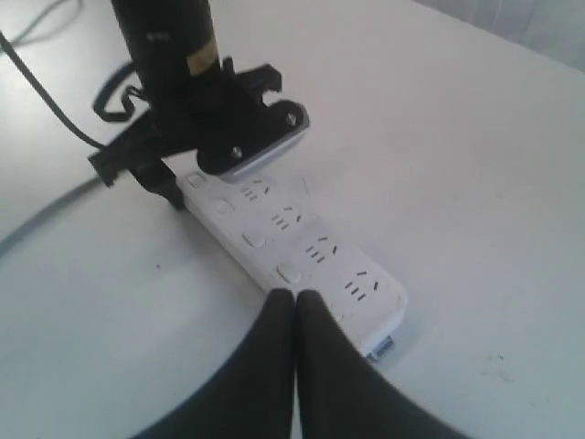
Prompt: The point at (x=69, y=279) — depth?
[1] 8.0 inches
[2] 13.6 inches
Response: 2

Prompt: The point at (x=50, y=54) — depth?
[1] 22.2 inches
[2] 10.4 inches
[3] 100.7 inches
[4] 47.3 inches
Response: 1

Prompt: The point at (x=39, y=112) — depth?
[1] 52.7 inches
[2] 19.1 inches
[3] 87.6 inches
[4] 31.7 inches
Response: 2

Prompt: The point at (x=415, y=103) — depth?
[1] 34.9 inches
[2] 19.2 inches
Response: 2

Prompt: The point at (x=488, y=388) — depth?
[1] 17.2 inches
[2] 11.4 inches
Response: 2

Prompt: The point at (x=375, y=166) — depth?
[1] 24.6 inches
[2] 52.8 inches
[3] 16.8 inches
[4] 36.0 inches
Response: 3

